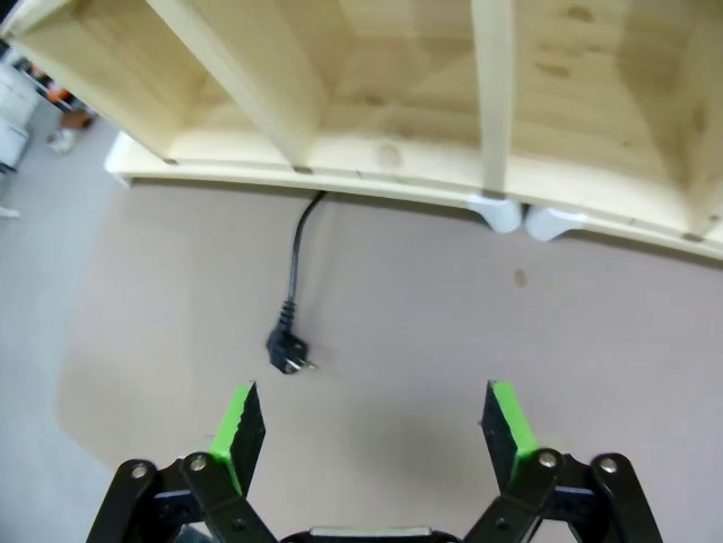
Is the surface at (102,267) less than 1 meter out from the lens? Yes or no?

yes

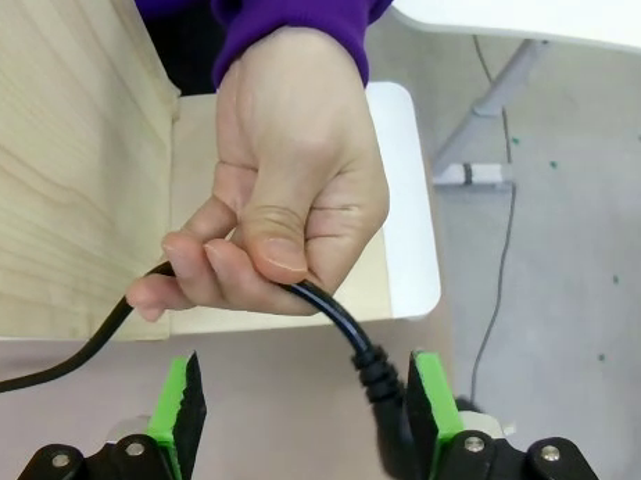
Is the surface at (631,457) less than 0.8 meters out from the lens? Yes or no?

no

